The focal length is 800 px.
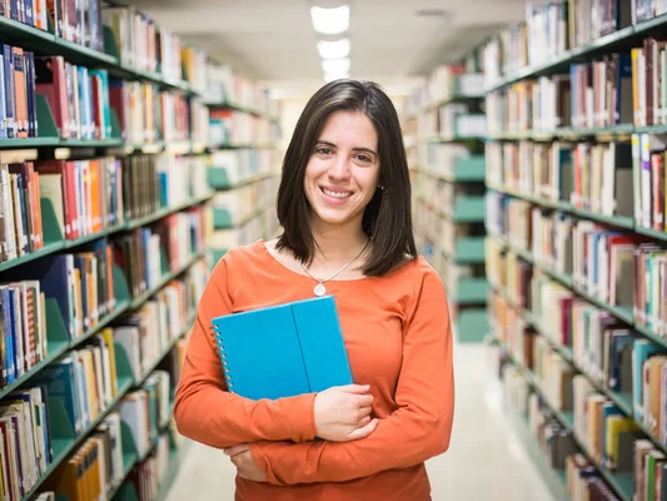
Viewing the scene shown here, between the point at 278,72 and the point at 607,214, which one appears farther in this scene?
the point at 278,72

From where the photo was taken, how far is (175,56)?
473 centimetres

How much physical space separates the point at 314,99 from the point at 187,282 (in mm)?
3368

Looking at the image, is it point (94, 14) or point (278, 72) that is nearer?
point (94, 14)

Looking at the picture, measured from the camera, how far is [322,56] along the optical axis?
8691mm

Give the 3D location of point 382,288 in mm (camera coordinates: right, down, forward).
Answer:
(104, 81, 1697)

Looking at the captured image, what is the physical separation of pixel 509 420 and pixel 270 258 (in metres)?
3.62

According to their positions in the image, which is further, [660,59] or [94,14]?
[94,14]

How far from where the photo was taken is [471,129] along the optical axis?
679 centimetres

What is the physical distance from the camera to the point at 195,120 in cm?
532

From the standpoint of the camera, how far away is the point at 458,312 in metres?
6.91

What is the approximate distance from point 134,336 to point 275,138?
8741mm

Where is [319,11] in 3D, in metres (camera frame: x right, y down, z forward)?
(-0.09, -1.65, 5.51)

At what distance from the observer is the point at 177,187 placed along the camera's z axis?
15.1 ft

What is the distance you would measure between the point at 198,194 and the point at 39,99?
2596 millimetres

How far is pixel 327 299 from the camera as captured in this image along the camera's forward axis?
157cm

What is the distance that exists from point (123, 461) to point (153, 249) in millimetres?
1071

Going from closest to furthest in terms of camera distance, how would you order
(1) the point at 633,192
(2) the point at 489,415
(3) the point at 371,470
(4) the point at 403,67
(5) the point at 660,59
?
1. (3) the point at 371,470
2. (5) the point at 660,59
3. (1) the point at 633,192
4. (2) the point at 489,415
5. (4) the point at 403,67

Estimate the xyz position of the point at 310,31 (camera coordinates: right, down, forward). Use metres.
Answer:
(-0.19, -1.83, 6.68)

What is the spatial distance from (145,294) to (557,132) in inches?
84.8

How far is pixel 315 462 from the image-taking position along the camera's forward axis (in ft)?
5.13

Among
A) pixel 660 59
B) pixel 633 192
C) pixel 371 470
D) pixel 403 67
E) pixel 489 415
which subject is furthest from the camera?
pixel 403 67

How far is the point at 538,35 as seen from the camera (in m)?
4.12
